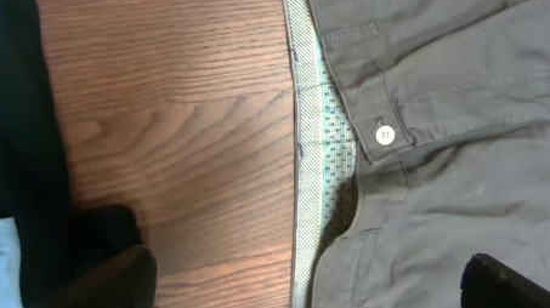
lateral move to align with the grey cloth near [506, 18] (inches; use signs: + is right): +7
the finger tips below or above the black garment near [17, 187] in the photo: below
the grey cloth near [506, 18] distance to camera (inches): 14
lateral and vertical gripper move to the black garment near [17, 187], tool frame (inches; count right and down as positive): [-7, +3]
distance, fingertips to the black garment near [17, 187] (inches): 9
